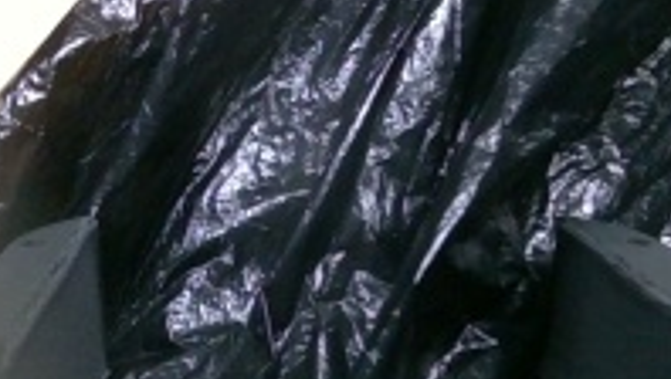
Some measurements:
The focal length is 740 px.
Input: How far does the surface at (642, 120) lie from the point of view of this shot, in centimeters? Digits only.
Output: 11.8
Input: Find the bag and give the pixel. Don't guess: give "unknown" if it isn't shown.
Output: (425, 160)
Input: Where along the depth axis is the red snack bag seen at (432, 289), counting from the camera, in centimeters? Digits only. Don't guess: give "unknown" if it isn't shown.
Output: unknown
